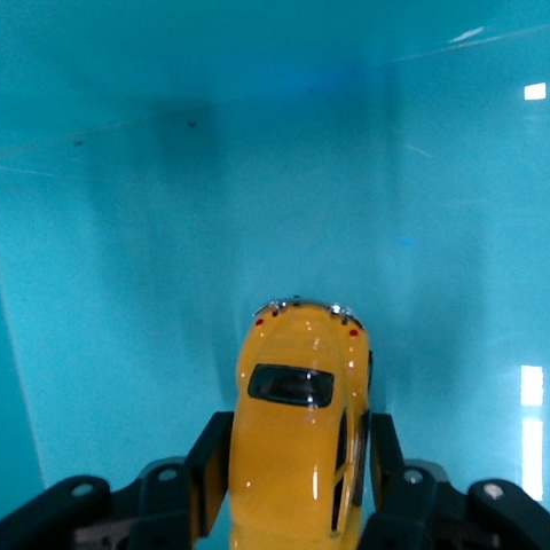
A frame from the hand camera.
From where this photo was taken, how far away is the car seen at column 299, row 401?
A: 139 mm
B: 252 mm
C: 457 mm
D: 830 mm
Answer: A
